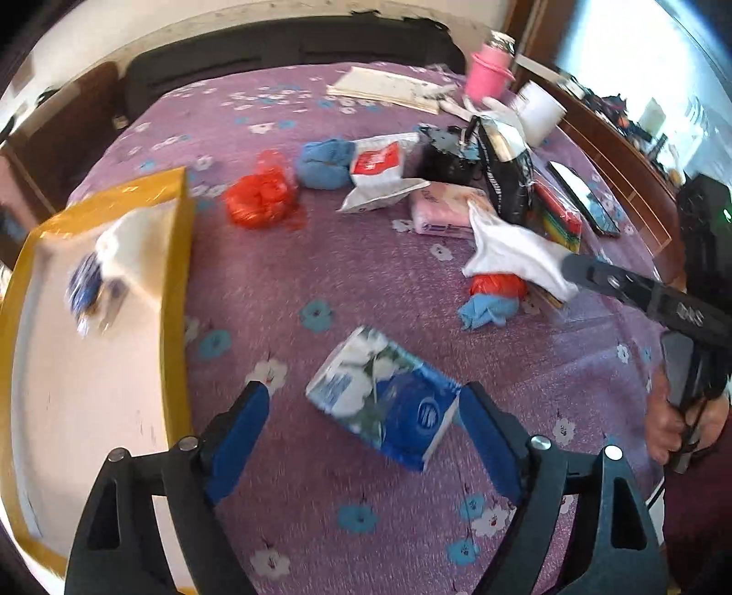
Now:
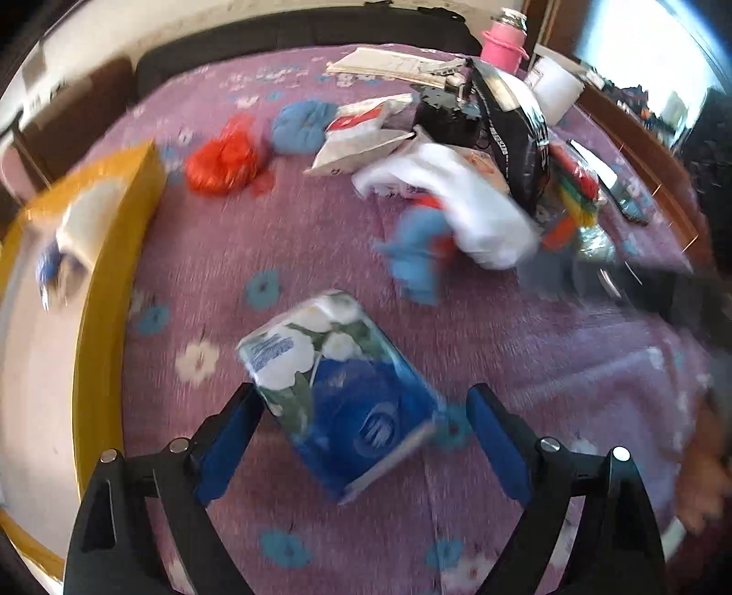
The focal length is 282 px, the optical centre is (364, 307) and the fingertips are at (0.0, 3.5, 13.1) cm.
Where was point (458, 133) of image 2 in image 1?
[460, 175]
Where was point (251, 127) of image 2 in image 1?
[282, 164]
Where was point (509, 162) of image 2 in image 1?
[502, 201]
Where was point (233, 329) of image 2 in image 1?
[296, 348]
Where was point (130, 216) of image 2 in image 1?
[178, 247]
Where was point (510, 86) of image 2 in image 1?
[507, 139]
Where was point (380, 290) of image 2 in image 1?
[408, 314]
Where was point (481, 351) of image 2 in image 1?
[484, 355]
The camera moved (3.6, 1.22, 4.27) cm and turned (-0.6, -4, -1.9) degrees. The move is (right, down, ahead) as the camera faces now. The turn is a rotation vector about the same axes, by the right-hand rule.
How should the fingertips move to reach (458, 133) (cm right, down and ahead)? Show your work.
Same point in image 1: (460, 175)
Lens distortion: too large to triangulate
Depth by eye: about 17.3 cm
Right of the camera: about 7.0 cm
Down from the camera: about -13.0 cm
Offset = (right, down, depth) - fingertips = (7.0, -13.0, 17.3) - (0.0, 3.5, 13.1) = (7.0, -16.5, 4.2) cm
Would closing now pinch that exact spot? no
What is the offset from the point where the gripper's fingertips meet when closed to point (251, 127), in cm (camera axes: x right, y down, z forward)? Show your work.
Same point in image 1: (282, 164)
Lens distortion: too large to triangulate
Depth by eye: about 16.6 cm
Right of the camera: about -8.4 cm
Down from the camera: about -13.5 cm
Offset = (right, down, depth) - fingertips = (-8.4, -13.5, 16.6) - (0.0, 3.5, 13.1) = (-8.4, -17.0, 3.5) cm
Would closing now pinch that exact spot? no
